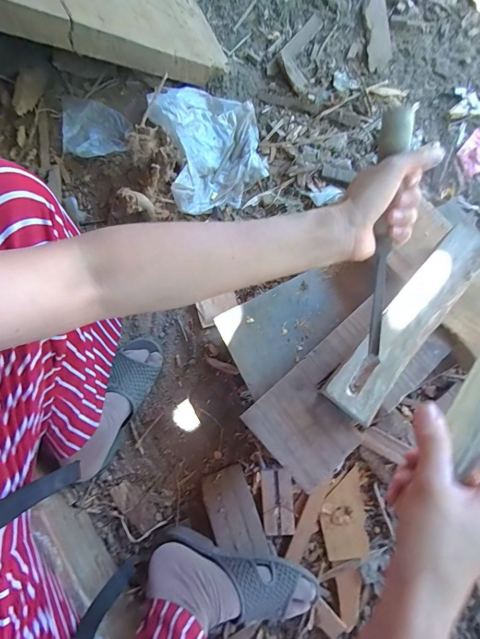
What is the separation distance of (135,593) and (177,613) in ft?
0.571

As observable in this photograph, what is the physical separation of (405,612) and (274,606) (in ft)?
1.151

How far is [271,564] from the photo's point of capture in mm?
485

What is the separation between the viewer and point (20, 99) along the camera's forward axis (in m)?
0.652

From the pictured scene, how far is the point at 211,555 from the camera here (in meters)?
0.497

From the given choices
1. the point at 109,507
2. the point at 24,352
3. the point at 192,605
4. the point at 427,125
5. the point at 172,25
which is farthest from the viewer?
the point at 427,125

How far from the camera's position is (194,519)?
552mm

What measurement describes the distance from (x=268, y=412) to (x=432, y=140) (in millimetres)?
686

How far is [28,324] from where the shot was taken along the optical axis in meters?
0.209

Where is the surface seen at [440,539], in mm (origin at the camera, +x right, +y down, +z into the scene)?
(125, 138, 209)

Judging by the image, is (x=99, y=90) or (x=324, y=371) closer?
(x=324, y=371)

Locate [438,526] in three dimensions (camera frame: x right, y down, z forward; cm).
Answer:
(12.5, 13.1, 21.2)

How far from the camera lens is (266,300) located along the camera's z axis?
20.72 inches

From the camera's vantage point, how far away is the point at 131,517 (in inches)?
21.71

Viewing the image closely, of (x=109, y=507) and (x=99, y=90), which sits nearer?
(x=109, y=507)

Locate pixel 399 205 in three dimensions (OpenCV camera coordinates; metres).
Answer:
(0.150, -0.107, 0.314)

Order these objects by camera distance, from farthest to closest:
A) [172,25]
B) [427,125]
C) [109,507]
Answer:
[427,125] → [172,25] → [109,507]

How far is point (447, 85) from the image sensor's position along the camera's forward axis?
75.1 cm

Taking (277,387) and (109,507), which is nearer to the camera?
(277,387)

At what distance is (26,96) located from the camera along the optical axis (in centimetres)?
66.3

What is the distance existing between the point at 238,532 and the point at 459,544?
0.399 m

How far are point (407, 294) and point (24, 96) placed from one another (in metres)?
0.788

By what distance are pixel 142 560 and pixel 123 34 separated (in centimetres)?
86.8
